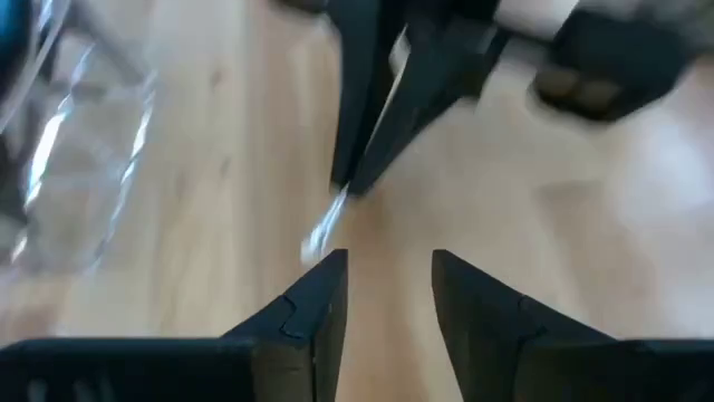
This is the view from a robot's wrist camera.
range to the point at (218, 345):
4cm
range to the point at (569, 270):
19cm
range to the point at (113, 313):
18cm
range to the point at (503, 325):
6cm
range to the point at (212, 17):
28cm
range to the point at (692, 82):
26cm
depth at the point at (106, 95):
24cm
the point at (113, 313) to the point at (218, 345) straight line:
19cm
